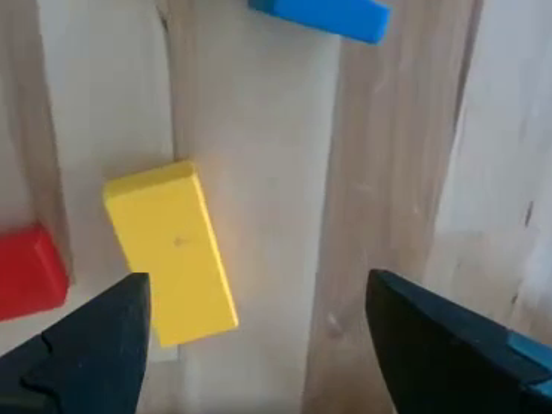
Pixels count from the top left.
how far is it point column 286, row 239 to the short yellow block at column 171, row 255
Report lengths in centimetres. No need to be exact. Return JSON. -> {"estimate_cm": 4}
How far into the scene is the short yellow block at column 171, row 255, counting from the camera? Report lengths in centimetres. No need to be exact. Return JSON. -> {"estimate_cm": 15}
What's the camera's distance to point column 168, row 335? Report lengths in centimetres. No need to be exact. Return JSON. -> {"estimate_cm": 16}
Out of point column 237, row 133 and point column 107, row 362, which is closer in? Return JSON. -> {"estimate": "point column 107, row 362"}
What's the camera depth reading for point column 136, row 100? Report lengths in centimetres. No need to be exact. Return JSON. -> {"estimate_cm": 14}
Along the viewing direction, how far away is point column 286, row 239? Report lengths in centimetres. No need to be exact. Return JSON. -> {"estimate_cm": 18}
